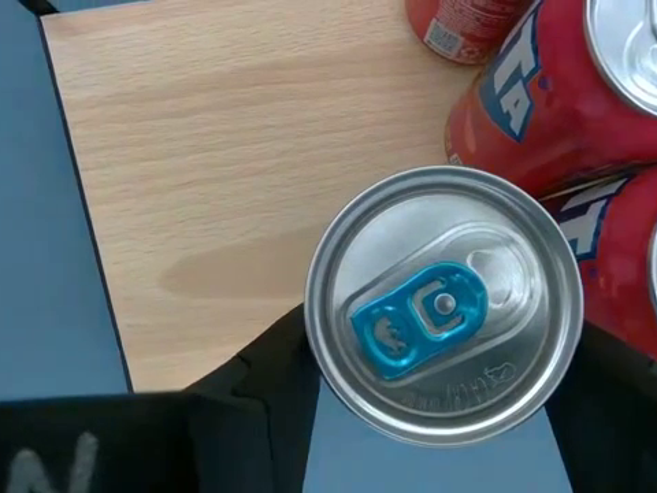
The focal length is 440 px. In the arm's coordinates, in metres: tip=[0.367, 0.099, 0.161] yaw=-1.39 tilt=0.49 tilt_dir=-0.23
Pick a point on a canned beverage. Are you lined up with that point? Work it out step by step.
Canned beverage: pixel (444, 288)
Spot straight below the gripper: (433, 322)
Gap right in the picture ≈ -0.004 m
Gap up in the picture ≈ 0.009 m
Picture right, in the arm's axes = (cos(yaw), sin(yaw)) = (cos(-1.39), sin(-1.39)) = (0.180, -0.984)
Picture up, in the arm's axes = (-sin(yaw), cos(yaw)) = (0.984, 0.180)
Move = gap right * picture right + gap up * picture up = -0.004 * (0.180, -0.984) + 0.009 * (0.984, 0.180) = (0.008, 0.006) m
Goal = tip + move = (0.367, 0.099) + (0.008, 0.006) = (0.375, 0.105) m
Length of the move = sqrt(0.008^2 + 0.006^2) = 0.010 m
Lined up (within 0.02 m)? 0.010 < 0.02, so yes
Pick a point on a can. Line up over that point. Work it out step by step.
Can: pixel (613, 80)
Spot straight below the gripper: (433, 322)
Gap right in the picture ≈ 0.046 m
Gap up in the picture ≈ 0.062 m
Picture right, in the arm's axes = (cos(yaw), sin(yaw)) = (cos(-1.39), sin(-1.39)) = (0.180, -0.984)
Picture up, in the arm's axes = (-sin(yaw), cos(yaw)) = (0.984, 0.180)
Move = gap right * picture right + gap up * picture up = 0.046 * (0.180, -0.984) + 0.062 * (0.984, 0.180) = (0.069, -0.034) m
Goal = tip + move = (0.367, 0.099) + (0.069, -0.034) = (0.436, 0.065) m
Length of the move = sqrt(0.069^2 + (-0.034)^2) = 0.077 m
Lined up to begin with (within 0.02 m)? 0.077 >= 0.02, so no
